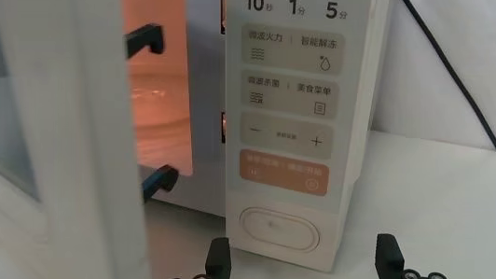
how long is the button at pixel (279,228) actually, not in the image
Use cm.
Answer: 5.6 centimeters
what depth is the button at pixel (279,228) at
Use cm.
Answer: 25.1 centimeters
